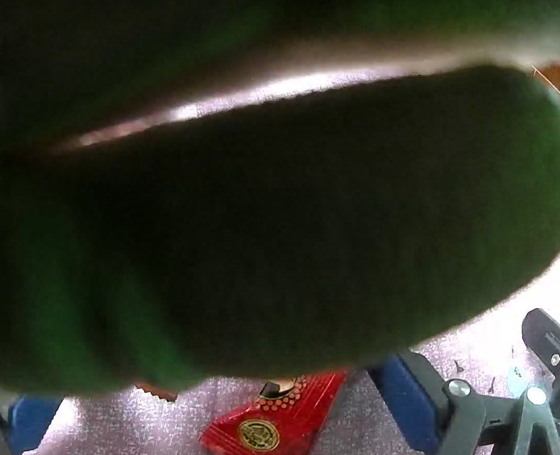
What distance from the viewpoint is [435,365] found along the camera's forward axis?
0.117 meters

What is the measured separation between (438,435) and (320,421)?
0.042 m

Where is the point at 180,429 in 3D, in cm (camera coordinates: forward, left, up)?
(9.1, 3.1, -7.1)

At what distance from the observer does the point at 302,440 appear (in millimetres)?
85

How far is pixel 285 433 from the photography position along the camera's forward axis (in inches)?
3.34

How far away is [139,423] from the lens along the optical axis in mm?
89

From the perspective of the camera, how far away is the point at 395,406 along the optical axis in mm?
82

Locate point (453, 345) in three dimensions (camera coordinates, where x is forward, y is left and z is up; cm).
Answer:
(12.2, -8.1, -5.2)

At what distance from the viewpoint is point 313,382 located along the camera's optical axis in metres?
0.094

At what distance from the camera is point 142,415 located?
0.091 m

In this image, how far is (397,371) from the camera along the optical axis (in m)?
0.084

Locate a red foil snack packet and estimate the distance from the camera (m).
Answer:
(273,427), 0.085 m
